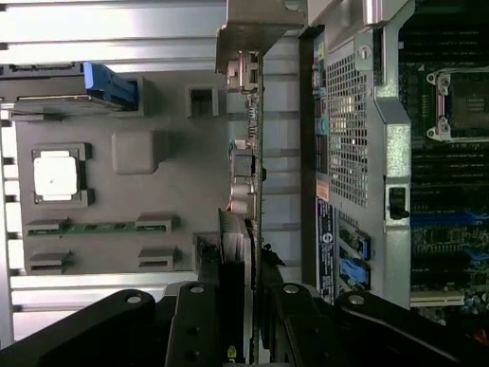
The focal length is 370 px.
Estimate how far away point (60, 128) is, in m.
0.383
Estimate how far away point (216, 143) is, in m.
0.390
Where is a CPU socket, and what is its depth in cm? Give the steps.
Location: (477, 107)
Opposite edges: (474, 67), (474, 141)
Size in pixels = 141 - 67 = 74 px
True size ≈ 7.5 cm
Depth = focal length · true size / size in pixels = 370 · 7.5 / 74 = 37.5 cm
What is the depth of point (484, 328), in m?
0.367
